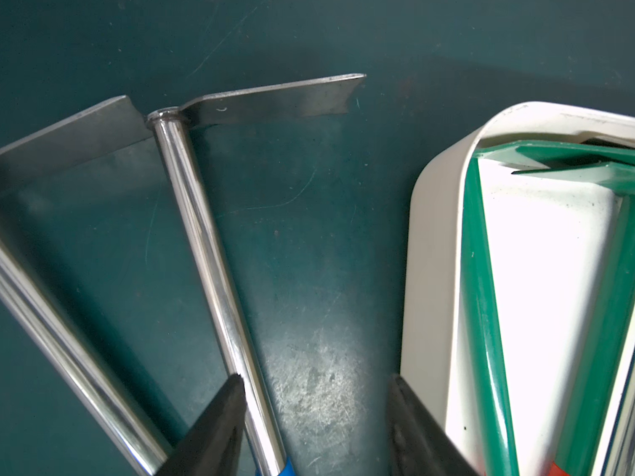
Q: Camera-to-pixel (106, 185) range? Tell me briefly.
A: Close to 19.6 cm.
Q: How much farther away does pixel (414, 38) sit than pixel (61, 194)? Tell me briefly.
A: 3.6 cm behind.
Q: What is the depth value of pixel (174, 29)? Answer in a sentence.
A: It's about 20.1 cm away.
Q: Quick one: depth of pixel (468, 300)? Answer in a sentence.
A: I'd estimate 20.3 cm.
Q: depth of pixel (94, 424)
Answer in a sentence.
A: Its depth is about 19.5 cm.
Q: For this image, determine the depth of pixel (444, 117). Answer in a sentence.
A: It's roughly 23.2 cm from the lens.
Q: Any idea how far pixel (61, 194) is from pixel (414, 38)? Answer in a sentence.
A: I'd say 28.4 cm.
